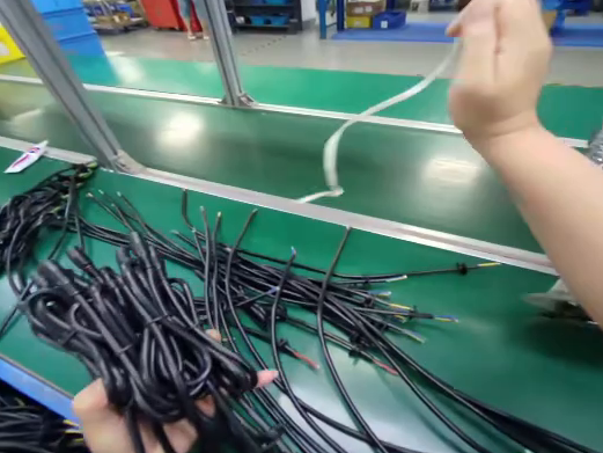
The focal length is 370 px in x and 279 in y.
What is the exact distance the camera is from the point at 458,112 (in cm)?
23.1

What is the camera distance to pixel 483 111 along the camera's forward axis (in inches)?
8.97

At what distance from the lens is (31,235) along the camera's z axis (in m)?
0.569

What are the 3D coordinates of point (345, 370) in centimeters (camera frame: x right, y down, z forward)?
(4.8, 20.7, 40.7)

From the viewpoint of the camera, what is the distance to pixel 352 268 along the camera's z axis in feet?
2.124

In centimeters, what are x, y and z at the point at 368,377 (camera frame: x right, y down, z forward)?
(7.3, 21.4, 40.3)

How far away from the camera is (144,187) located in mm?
685

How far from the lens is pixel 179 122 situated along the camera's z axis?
114.6 cm

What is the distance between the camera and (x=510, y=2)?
0.198 metres

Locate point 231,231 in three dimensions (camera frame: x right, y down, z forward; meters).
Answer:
(-0.106, 0.008, 0.564)

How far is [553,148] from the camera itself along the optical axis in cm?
22.4

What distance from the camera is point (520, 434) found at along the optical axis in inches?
12.72
